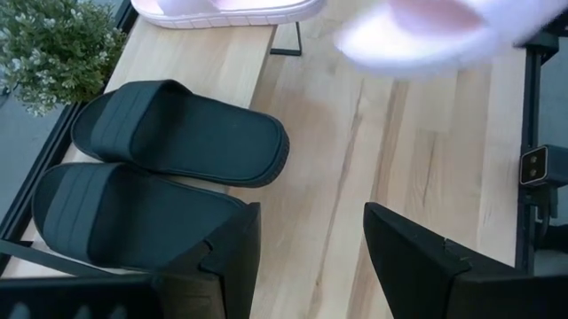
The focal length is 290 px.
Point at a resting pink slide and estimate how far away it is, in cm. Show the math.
Pixel: (201, 14)
Edges: (139, 14), (316, 14)
Span in pixels = 316 - 139 = 177 px
Real span: about 22.6 cm
Depth = focal length * real span / span in pixels = 290 * 22.6 / 177 = 37.0 cm
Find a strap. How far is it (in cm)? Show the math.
Pixel: (74, 207)
Edges: (64, 254), (89, 164)
Span in pixels = sqrt((89 - 64)^2 + (254 - 164)^2) = 93 px
Real span: about 8.0 cm
Depth = focal length * real span / span in pixels = 290 * 8.0 / 93 = 24.9 cm
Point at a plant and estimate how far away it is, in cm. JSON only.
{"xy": [62, 42], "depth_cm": 36.5}
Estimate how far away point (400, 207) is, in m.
0.399
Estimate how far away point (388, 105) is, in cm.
45.1
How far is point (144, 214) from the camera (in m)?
0.263
